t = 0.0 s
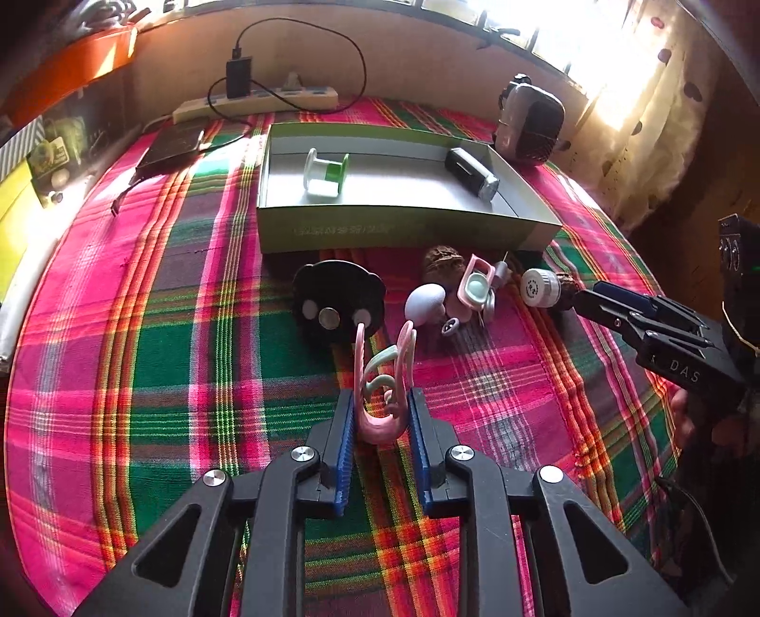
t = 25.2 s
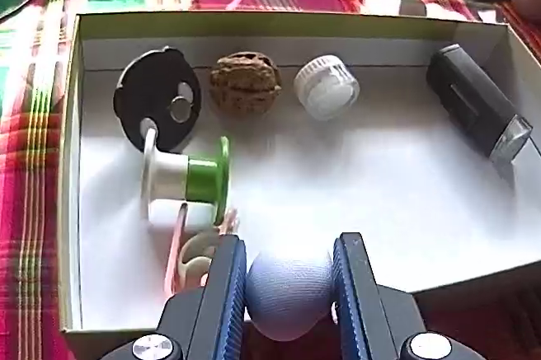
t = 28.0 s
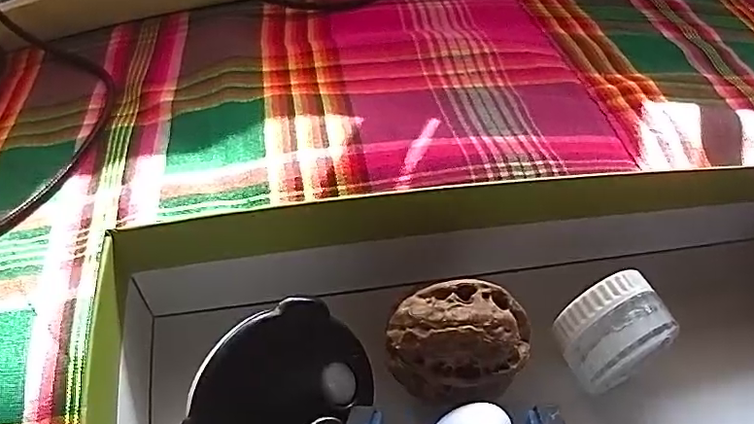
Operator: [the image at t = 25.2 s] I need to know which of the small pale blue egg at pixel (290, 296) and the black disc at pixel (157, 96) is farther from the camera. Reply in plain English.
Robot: The black disc is further.
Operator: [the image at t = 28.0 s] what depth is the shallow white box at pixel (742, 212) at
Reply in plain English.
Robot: That's 17.0 cm.
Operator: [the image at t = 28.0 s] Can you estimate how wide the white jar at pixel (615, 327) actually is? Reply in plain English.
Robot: Roughly 2.7 cm.
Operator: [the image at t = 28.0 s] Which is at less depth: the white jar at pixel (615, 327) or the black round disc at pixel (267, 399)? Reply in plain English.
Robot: The black round disc is the nearer one.
